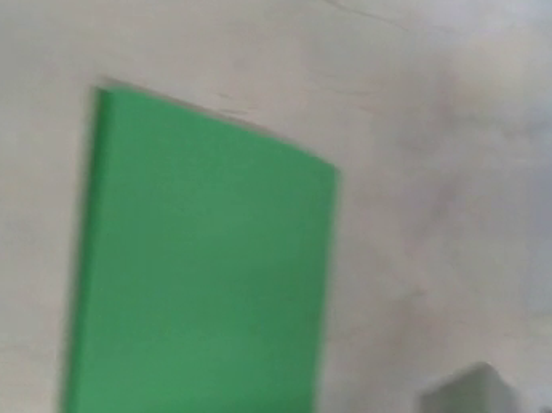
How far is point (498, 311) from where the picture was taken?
334 millimetres

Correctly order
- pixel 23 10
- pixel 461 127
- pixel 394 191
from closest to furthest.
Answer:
pixel 23 10 < pixel 394 191 < pixel 461 127

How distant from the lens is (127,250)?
0.161m

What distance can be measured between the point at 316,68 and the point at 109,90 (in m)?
0.089

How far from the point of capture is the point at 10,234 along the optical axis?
0.450 feet

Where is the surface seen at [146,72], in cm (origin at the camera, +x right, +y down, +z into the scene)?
(-3.5, -3.6, 17.0)

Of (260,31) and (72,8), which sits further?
(260,31)

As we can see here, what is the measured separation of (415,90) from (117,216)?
16.2cm

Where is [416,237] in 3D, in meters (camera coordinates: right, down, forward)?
(0.059, 0.014, 0.274)

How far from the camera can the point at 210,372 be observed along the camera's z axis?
7.11 inches

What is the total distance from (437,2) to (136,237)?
19.8 centimetres

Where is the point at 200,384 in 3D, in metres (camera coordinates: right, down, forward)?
(-0.022, 0.052, 0.178)

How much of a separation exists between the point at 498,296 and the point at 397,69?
0.456 ft

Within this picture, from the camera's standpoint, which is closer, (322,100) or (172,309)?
(172,309)

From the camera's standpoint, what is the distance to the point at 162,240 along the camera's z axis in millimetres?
170

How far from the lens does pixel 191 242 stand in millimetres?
178

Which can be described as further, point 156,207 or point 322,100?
point 322,100

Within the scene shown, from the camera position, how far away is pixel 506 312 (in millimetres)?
341

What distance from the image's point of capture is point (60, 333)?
14.5 centimetres

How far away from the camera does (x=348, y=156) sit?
9.38 inches

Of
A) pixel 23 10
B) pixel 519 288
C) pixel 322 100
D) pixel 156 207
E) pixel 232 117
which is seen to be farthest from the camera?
pixel 519 288

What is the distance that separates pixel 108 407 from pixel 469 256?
209 millimetres

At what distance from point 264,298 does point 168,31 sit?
85mm
